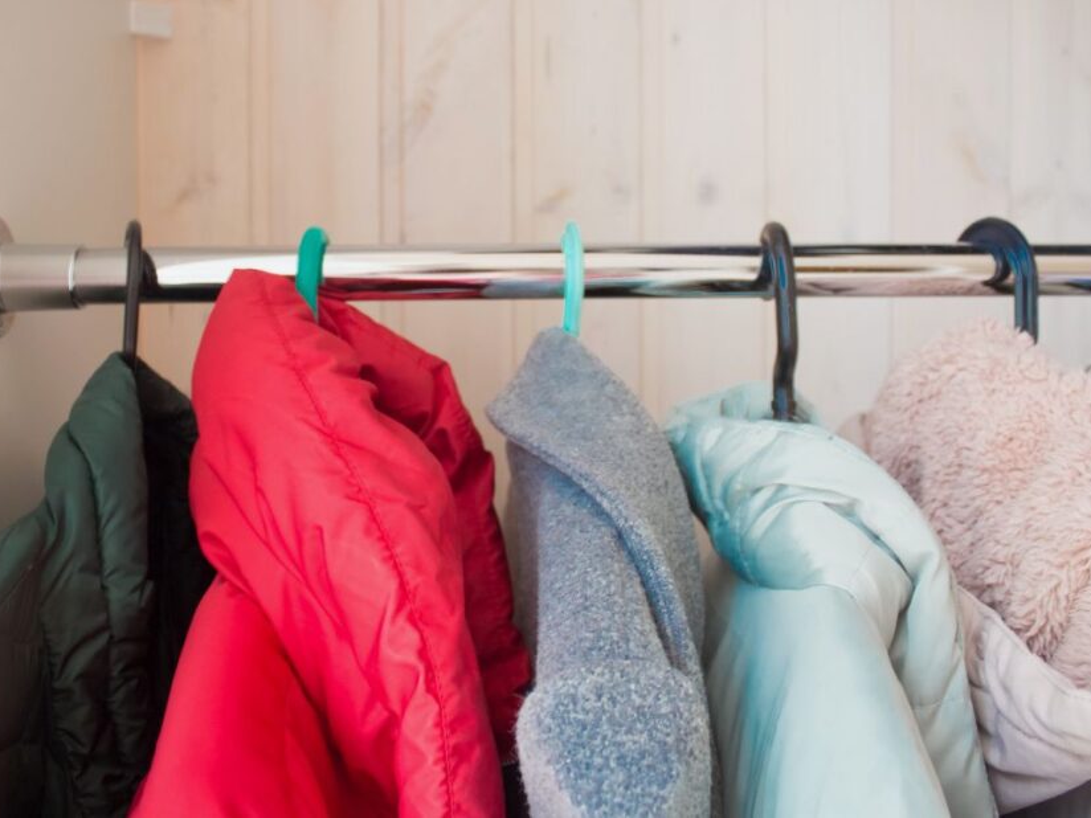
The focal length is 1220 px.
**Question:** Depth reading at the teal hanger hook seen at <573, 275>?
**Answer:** The depth is 57.7 cm.

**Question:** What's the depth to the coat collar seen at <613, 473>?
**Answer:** It's 46.1 cm away.

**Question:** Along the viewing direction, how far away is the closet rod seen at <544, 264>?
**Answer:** Depth: 58.8 cm.

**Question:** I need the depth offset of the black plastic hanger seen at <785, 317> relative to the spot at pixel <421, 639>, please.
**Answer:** Around 13.5 cm deeper.

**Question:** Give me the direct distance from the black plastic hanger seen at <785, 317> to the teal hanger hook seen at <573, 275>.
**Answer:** Around 10.0 cm, point to point.

